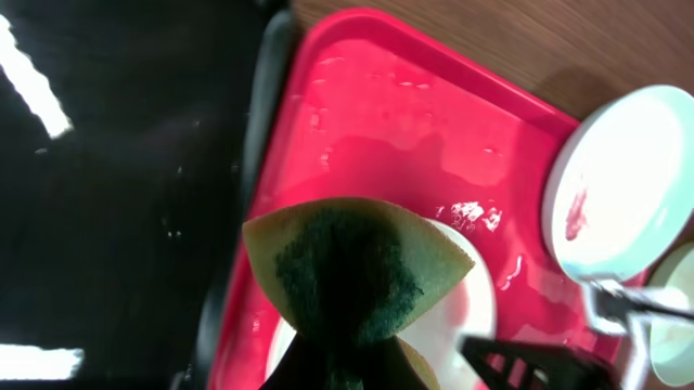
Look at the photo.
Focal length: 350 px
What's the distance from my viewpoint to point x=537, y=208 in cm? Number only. 31.2
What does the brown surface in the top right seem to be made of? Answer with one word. Wood
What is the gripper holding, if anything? It is holding a yellow sponge with a dark green side.
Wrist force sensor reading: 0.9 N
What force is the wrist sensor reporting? 0.9 N
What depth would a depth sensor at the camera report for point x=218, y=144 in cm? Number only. 20.9
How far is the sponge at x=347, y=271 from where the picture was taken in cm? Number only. 7.6
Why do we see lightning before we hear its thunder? Light travels much faster than sound, so the flash reaches us first.
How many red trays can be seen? Just one
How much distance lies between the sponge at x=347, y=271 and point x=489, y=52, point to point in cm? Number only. 25.8
